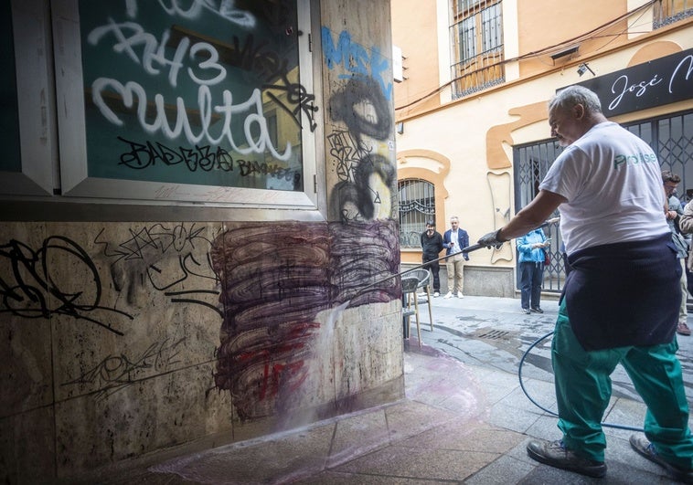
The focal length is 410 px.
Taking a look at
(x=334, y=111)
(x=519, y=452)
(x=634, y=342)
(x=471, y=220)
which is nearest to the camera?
(x=634, y=342)

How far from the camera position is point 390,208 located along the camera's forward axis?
3.37m

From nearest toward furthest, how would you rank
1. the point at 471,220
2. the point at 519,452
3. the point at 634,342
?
the point at 634,342, the point at 519,452, the point at 471,220

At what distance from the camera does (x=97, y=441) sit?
2.10m

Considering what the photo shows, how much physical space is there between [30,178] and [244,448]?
6.26 ft

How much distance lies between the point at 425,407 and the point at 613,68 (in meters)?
7.56

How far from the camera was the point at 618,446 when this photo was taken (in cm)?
250

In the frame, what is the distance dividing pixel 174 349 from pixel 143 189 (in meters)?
0.92

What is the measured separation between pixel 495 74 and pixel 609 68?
7.58 ft

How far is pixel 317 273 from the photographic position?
114 inches

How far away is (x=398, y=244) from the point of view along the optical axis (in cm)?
342

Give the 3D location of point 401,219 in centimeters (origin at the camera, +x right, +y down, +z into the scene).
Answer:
(158, -65, 1162)

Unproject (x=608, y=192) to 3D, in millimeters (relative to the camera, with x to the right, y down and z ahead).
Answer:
(1347, -258, 2094)

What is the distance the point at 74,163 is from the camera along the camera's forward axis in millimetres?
2049

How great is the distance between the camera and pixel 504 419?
116 inches

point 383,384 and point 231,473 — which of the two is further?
point 383,384

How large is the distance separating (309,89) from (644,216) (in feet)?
7.19

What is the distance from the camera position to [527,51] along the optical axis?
340 inches

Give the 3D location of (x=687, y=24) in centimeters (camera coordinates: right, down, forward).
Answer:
(557, -356, 664)

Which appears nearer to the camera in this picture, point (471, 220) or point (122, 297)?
point (122, 297)

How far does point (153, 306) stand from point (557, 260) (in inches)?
315

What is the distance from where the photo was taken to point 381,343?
10.6ft

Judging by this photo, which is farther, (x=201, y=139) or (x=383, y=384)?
(x=383, y=384)
